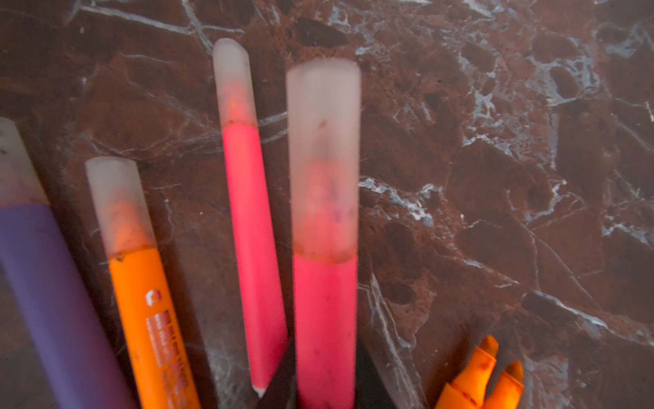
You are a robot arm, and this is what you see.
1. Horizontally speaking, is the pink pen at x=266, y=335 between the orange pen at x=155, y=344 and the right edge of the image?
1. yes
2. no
1
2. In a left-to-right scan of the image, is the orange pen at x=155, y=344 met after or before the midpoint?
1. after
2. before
2
